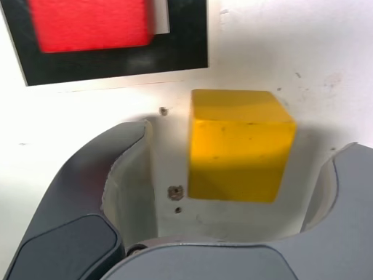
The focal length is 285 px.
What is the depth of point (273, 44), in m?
0.132
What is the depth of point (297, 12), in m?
0.124
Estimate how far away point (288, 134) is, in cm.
11.0
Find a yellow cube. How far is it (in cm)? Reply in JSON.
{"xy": [240, 146], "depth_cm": 11.5}
